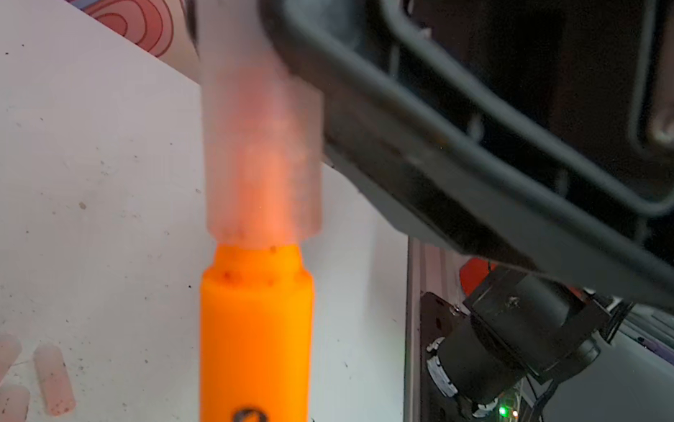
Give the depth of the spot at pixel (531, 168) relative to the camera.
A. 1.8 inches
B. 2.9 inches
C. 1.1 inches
B.
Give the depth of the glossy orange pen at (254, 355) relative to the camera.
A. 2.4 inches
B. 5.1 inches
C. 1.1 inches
A.
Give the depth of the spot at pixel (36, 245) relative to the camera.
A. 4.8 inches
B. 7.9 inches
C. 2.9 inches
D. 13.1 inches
D.
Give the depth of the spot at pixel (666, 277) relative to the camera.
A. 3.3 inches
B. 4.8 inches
A.
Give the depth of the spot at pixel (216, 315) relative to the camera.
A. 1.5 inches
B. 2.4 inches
B.
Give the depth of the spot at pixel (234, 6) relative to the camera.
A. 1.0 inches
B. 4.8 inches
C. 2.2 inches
C.
